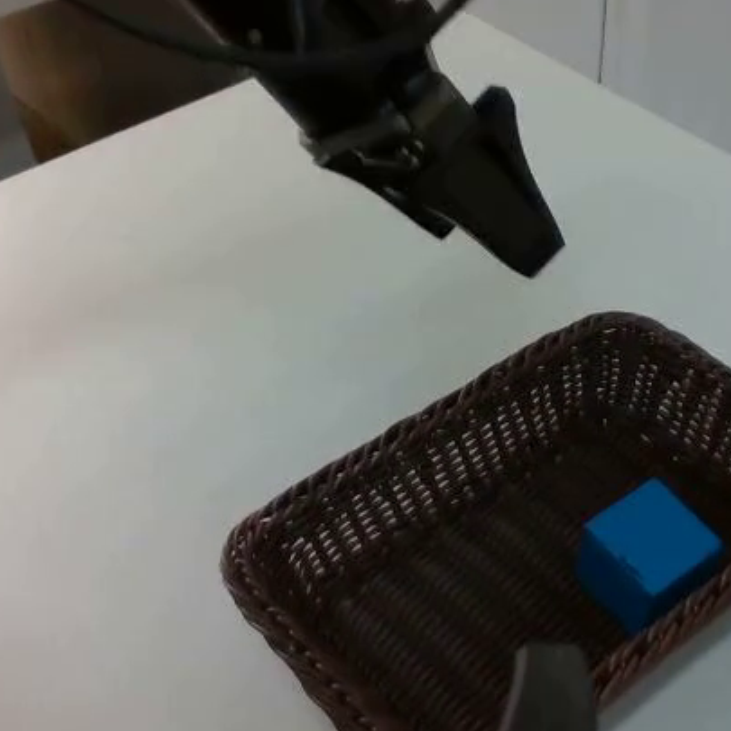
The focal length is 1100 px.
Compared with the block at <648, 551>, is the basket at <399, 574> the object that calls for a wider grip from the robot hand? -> Yes.
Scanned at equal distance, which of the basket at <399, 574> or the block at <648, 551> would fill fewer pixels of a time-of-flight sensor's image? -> The block.
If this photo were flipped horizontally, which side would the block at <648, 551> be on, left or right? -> Left.
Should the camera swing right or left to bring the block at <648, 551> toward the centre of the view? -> Right.
